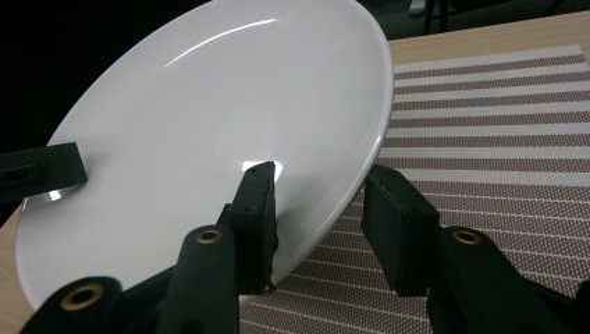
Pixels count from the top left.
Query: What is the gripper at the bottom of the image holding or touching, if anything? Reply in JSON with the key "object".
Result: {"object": "white plate"}
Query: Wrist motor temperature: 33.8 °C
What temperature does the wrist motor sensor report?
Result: The wrist motor temperature is 33.8 °C.
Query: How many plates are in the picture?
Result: There is one plate.
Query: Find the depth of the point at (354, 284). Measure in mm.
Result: 209
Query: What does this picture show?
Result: A white plate is tilted up on edge above a wooden table with a striped brown and white placemat, with black gripper fingers on either side of its rim.
